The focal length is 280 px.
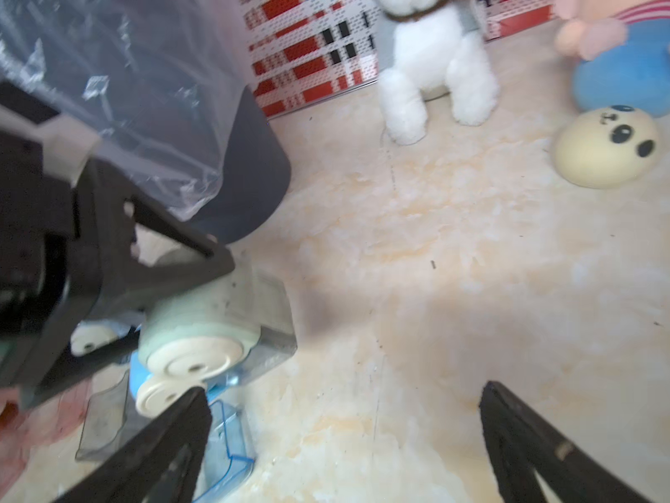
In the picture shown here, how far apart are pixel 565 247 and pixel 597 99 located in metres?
0.133

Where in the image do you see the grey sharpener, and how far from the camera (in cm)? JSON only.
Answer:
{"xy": [208, 305], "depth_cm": 15.3}

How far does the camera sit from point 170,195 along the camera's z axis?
0.302m

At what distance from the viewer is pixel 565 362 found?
19.0cm

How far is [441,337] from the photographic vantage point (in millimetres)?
230

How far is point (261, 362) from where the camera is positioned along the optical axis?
0.190 metres

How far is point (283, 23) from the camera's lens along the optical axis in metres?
0.484

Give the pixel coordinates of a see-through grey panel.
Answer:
(274, 330)

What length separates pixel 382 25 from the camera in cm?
31.3

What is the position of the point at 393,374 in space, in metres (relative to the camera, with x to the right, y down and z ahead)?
(0.048, 0.093, 0.230)

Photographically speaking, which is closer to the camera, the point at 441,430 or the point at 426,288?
the point at 441,430

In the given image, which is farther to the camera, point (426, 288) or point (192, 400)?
point (426, 288)

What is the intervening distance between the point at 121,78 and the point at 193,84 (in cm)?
5.2

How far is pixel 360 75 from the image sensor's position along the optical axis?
1.779ft

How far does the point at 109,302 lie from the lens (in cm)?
10.5

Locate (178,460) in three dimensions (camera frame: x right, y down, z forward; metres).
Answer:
(-0.046, 0.058, 0.085)

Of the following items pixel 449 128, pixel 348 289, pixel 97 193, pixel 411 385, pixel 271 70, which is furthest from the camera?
pixel 271 70

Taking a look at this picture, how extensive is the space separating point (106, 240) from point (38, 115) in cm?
10.6

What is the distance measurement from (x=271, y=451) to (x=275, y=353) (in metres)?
0.107
